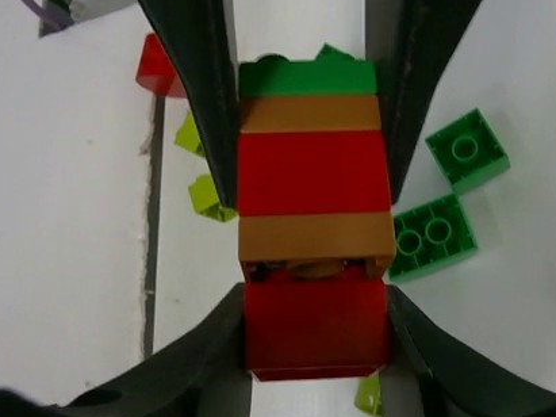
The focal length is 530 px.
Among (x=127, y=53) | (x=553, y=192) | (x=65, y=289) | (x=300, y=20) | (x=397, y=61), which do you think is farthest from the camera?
(x=127, y=53)

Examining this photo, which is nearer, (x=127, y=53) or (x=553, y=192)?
(x=553, y=192)

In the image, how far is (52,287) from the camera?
1.321ft

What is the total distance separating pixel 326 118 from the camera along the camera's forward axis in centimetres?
11.8

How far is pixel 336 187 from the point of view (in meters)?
0.11

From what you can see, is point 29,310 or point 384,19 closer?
point 384,19

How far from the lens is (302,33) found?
0.36m

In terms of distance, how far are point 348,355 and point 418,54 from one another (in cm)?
6.4

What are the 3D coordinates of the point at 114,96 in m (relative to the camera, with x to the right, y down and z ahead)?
(-0.123, -0.085, 0.419)

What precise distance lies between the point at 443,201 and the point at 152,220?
20.5 centimetres

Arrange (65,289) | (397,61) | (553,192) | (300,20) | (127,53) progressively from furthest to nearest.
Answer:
(127,53) > (65,289) > (300,20) > (553,192) > (397,61)

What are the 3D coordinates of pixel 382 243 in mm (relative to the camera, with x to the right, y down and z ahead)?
(21, 7, 106)

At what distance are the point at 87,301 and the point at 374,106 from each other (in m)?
0.32

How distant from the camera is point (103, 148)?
41.1 cm

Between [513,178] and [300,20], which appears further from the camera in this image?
[300,20]

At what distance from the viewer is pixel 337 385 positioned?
29.0 cm

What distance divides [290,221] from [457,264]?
191 millimetres

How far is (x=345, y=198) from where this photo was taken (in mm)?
110

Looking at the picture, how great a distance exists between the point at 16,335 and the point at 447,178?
13.09 inches

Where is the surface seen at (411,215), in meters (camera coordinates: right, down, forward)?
(0.070, 0.004, 0.271)

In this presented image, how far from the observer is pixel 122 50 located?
42.6 centimetres

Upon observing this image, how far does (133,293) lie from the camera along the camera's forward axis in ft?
1.21

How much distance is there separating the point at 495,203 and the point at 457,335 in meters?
0.07
